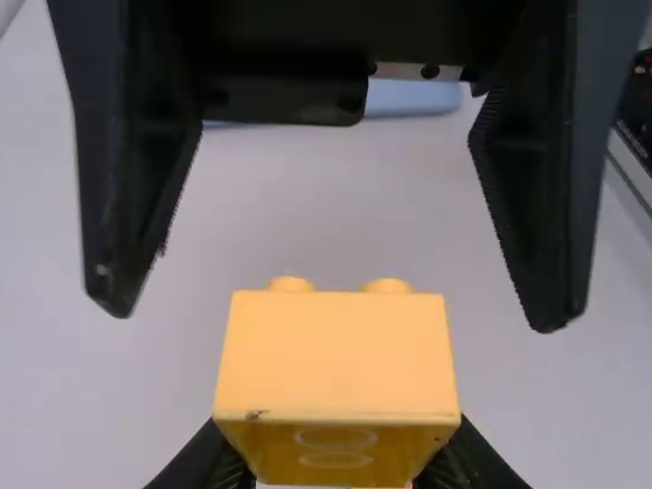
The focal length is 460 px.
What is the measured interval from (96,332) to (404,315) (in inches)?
12.99

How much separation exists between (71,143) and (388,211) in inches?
13.01

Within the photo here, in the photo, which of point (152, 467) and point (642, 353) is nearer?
point (152, 467)

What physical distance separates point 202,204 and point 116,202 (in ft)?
1.14

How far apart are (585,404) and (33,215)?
47.1 centimetres

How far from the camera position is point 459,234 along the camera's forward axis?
39.8 centimetres

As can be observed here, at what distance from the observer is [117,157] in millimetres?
80

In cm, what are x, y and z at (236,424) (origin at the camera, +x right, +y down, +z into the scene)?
(-1.2, 2.4, 6.2)

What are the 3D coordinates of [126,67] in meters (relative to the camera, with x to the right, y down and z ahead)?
(-0.036, -0.032, 0.082)

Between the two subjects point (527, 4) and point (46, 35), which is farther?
point (46, 35)

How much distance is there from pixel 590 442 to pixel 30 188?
1.655ft

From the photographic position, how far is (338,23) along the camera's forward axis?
0.12m

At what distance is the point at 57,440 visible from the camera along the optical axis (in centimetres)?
29.1

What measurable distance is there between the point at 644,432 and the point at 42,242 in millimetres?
479

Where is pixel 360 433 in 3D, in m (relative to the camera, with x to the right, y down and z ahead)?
(0.005, 0.026, 0.064)

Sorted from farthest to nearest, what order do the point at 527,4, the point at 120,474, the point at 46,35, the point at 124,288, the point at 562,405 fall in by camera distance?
the point at 46,35, the point at 562,405, the point at 120,474, the point at 527,4, the point at 124,288

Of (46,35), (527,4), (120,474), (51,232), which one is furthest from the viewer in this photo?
(46,35)

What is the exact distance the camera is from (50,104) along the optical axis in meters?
0.51

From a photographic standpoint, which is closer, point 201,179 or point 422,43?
point 422,43

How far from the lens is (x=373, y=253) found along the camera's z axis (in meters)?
0.39

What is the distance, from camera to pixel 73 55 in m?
0.08

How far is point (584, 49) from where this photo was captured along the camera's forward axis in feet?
0.27

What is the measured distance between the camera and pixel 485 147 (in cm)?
12.5
